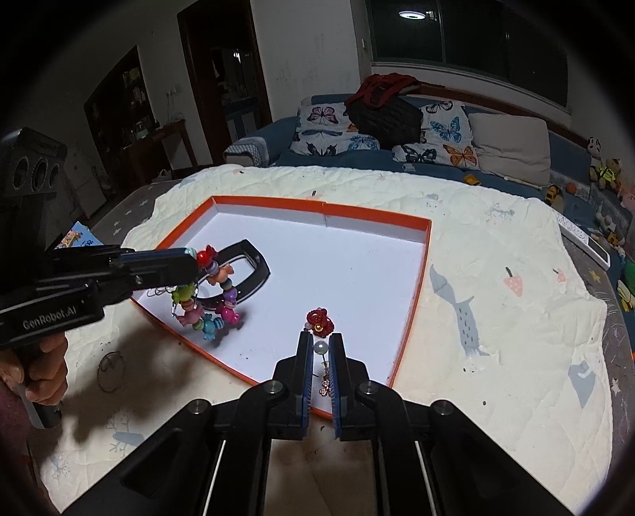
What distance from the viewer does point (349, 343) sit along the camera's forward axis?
0.566 feet

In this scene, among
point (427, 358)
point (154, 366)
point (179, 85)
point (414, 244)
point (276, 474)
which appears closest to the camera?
point (276, 474)

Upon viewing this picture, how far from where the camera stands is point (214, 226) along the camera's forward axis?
0.316m

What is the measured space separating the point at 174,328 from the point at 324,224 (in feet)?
0.645

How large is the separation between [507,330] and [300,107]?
1883 mm

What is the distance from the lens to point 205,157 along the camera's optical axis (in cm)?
233.7

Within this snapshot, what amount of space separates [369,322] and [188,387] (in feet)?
0.515

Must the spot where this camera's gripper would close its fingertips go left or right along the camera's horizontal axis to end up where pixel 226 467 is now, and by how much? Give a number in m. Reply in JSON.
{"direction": "left", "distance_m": 0.024}

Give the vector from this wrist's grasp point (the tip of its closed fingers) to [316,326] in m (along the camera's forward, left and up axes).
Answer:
(0.047, 0.002, -0.002)

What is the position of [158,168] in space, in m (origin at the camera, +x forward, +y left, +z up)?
(2.320, 1.978, 1.293)

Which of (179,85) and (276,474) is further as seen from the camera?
(179,85)

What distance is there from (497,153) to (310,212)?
5.100 ft

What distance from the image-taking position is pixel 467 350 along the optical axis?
0.153 m

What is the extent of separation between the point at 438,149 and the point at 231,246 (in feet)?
4.605

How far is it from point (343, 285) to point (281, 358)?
8.2 cm

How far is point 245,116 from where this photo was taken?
2745mm

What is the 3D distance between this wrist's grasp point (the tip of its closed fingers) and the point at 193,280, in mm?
87

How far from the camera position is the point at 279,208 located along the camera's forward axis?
288mm

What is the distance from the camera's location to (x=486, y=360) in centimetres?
14.4

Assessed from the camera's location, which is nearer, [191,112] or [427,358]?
[427,358]

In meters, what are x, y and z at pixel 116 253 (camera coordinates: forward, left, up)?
(0.121, 0.135, 0.013)

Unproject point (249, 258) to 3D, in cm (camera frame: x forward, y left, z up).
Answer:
(24.5, 7.2, 1.6)

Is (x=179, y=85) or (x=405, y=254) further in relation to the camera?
(x=179, y=85)

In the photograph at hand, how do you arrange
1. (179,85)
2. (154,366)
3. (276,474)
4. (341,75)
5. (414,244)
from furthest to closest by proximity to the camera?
(179,85) > (341,75) > (414,244) > (154,366) > (276,474)

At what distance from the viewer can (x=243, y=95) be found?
9.449 feet

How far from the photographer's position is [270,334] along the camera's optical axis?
0.188m

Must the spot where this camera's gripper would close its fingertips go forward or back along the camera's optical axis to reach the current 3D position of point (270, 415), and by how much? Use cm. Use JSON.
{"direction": "back", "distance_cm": 6.2}
